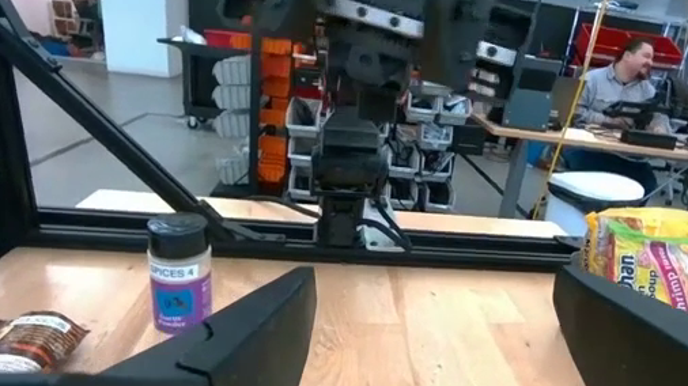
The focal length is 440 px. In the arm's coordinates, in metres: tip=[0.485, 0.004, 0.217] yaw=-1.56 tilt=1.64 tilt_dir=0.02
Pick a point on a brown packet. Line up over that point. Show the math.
Brown packet: pixel (15, 341)
Going straight down, the gripper lands: below the picture
Gap right in the picture: about -0.271 m
Gap up in the picture: about 0.179 m
Picture right, in the arm's axes = (cos(yaw), sin(yaw)) = (cos(-1.56), sin(-1.56)) = (0.011, -1.000)
Picture up, in the arm's axes = (-sin(yaw), cos(yaw)) = (1.000, 0.011)
Move = gap right * picture right + gap up * picture up = -0.271 * (0.011, -1.000) + 0.179 * (1.000, 0.011) = (0.176, 0.273) m
New position = tip + move = (0.485, 0.004) + (0.176, 0.273) = (0.661, 0.277) m
Distance to move = sqrt(0.176^2 + 0.273^2) = 0.325 m
Lined up before moving (within 0.02 m)? 0.325 >= 0.02, so no
